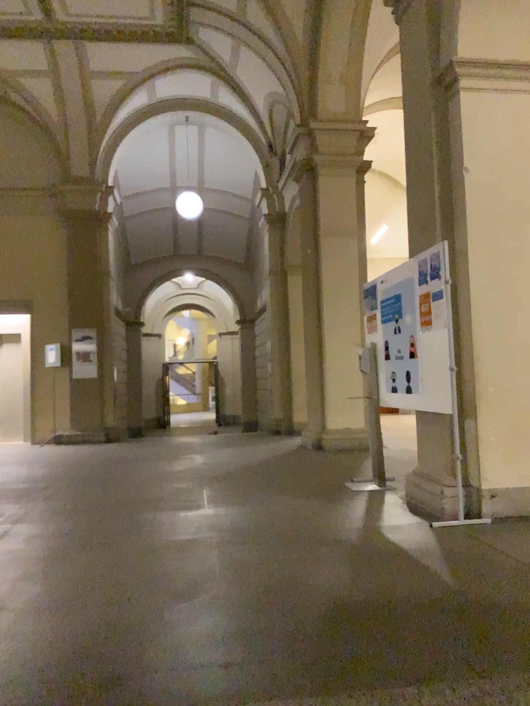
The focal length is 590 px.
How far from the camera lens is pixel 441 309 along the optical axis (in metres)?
4.05

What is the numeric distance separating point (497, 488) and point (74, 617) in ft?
9.26

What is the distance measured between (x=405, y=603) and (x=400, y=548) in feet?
2.71

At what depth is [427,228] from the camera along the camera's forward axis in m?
4.42

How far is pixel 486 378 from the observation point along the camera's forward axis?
409cm

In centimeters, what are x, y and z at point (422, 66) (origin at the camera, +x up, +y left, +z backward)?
(214, -122, -453)

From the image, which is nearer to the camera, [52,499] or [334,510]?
[334,510]

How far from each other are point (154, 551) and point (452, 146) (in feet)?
11.2

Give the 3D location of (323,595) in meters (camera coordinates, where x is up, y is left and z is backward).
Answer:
(-1.14, -0.27, -2.67)

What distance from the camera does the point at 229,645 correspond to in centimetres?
220

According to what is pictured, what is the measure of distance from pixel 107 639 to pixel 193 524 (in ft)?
5.70

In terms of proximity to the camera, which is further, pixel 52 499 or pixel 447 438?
pixel 52 499

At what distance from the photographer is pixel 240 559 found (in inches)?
127

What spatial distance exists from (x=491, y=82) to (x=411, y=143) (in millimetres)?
707

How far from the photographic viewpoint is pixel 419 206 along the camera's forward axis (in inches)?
179

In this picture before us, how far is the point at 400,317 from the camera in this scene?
4.80 metres

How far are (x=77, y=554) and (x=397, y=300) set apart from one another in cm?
305

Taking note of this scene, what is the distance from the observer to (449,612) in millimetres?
2453

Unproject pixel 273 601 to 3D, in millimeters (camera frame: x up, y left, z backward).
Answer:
(-1139, -42, -2621)

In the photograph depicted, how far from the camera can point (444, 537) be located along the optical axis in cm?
356
